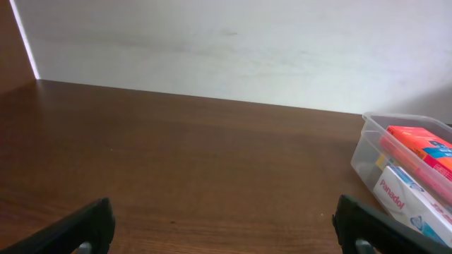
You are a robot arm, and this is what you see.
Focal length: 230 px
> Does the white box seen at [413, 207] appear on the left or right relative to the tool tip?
right
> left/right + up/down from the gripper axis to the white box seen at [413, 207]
right: 239 millimeters and down: 148 millimeters
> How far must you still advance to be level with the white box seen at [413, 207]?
145 millimeters
